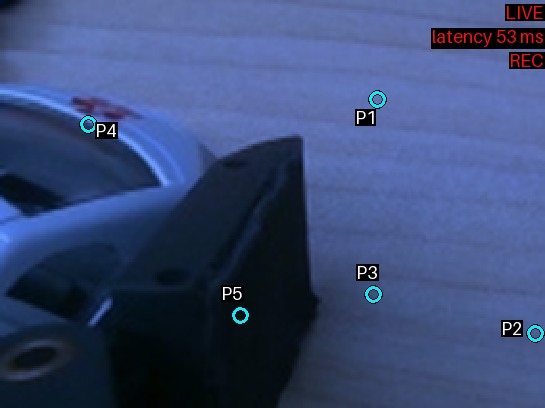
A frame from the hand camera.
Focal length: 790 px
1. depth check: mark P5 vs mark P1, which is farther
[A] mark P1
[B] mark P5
A
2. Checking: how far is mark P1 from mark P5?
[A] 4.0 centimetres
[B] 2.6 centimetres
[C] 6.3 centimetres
C
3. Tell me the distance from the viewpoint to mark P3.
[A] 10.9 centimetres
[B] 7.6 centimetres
A
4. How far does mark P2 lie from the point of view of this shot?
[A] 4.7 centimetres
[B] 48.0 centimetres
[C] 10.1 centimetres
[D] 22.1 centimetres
C
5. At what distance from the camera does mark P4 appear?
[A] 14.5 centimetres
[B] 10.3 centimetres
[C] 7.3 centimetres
B
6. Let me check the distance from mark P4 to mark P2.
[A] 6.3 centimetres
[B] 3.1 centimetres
A
